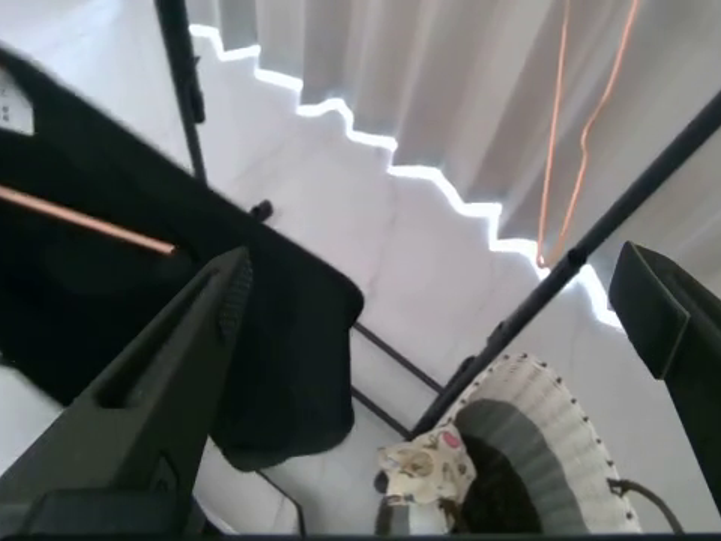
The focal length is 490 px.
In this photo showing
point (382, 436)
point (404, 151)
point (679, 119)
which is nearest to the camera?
point (679, 119)

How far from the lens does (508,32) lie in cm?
99.3

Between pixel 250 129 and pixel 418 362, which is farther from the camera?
pixel 250 129

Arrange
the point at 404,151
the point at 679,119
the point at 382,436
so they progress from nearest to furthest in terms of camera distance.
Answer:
the point at 679,119 → the point at 382,436 → the point at 404,151

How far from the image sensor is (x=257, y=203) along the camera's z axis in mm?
1419

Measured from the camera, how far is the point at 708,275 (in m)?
1.055

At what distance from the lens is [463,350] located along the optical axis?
1270 mm

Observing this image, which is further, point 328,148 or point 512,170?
point 328,148

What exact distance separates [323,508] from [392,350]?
39.9cm

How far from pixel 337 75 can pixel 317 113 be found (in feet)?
0.642

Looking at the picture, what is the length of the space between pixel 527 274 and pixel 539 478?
637 mm

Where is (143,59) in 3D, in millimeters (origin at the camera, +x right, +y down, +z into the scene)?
(-702, -686, 1612)

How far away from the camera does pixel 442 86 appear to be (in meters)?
1.193

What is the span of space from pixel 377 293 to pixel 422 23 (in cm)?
67.8

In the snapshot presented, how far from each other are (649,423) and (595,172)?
0.685 metres

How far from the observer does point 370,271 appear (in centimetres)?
135.5

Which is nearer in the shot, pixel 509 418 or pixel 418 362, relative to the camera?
pixel 509 418

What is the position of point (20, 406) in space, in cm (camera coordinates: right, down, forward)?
(-72.5, 29.1, 107.7)

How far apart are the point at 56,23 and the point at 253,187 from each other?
35.85 inches

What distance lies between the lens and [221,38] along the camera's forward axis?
5.224 feet

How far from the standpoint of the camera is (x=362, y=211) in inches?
56.54

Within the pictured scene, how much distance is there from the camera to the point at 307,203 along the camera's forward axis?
1.435 meters

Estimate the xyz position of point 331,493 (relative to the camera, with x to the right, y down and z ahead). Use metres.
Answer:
(-0.064, 0.489, 1.067)
